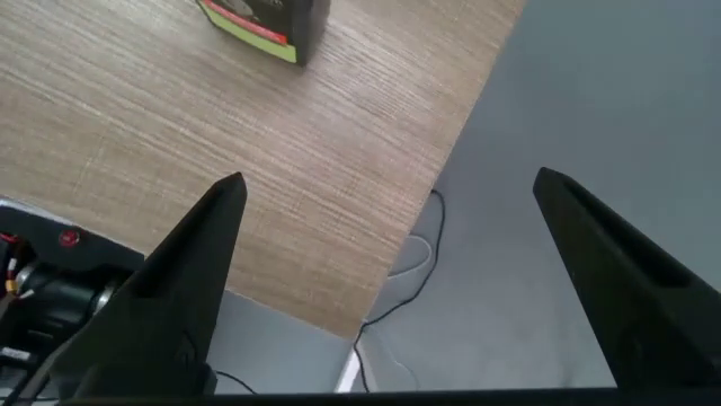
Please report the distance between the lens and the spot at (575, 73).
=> Roughly 109.4 centimetres from the viewpoint.
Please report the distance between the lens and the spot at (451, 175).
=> Roughly 104.4 centimetres from the viewpoint.
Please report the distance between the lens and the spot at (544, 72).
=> Roughly 107.4 centimetres from the viewpoint.
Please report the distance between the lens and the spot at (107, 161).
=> Roughly 21.1 centimetres from the viewpoint.
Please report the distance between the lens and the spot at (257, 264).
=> Roughly 23.4 centimetres from the viewpoint.
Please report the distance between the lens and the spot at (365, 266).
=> Roughly 25.1 centimetres from the viewpoint.
